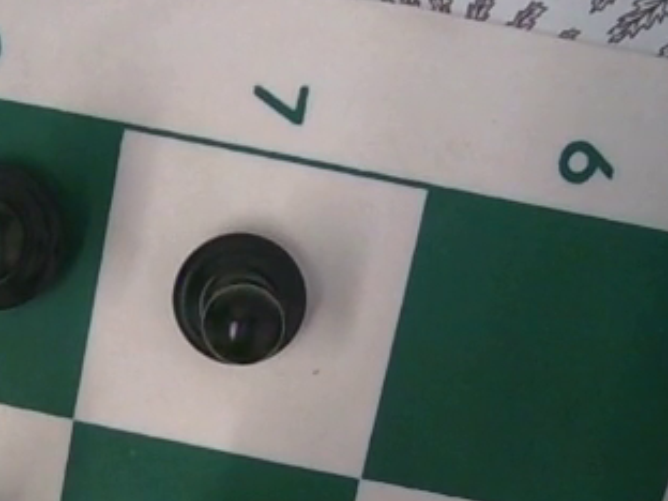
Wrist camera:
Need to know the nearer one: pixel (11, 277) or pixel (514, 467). pixel (11, 277)
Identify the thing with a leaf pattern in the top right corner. Patterned fabric or a similar printed surface
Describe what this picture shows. A close view from above of a green and white chessboard with a black pawn on a white square, part of another dark piece at the left edge, and the numbers 7 and 6 along the border.
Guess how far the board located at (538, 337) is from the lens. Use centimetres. 11.7 cm
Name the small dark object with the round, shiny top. A black pawn
